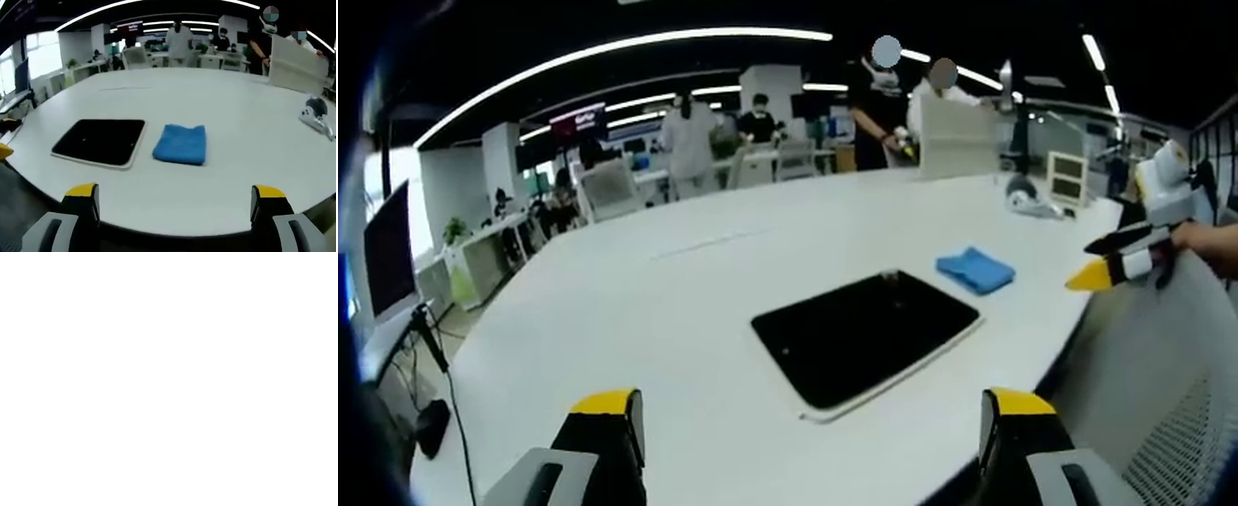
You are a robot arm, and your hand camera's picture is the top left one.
(1) From the camera, how far is the white table located at [245, 161]?
Solution: 9.0 in
(2) Out of the cleaning cloth located at [179, 144] and point [94, 28], which is closer in?
Solution: the cleaning cloth located at [179, 144]
(3) Let me know how far beyond point [217, 160] point [283, 123] sits along the viewing direction.
Solution: 3.6 in
(4) Compute the depth of point [257, 133] in camera coordinates.
Solution: 11.7 in
(5) Which is farther from the spot the photo was taken from, point [150, 214] or point [224, 24]?
Solution: point [224, 24]
(6) Report the depth value at point [141, 200].
Solution: 7.0 in
